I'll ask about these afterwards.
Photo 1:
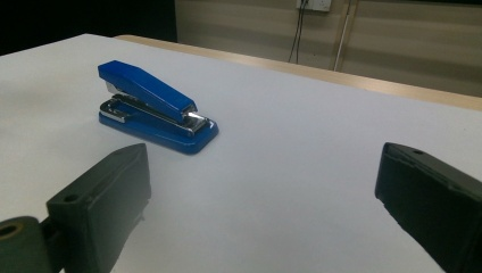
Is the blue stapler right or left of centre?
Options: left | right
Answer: left
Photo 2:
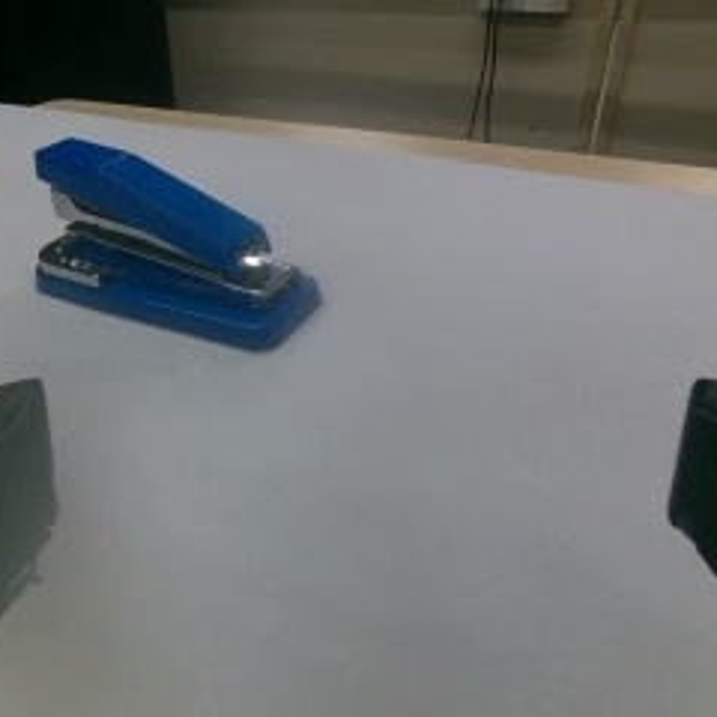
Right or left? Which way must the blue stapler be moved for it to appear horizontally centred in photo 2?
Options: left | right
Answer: right
